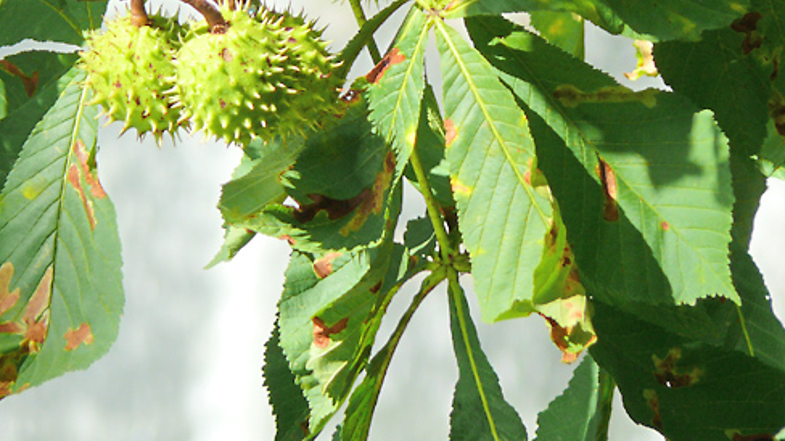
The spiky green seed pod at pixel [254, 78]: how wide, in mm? 52 mm
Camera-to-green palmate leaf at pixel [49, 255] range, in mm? 476 mm
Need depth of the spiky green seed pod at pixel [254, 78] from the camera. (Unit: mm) 441 mm
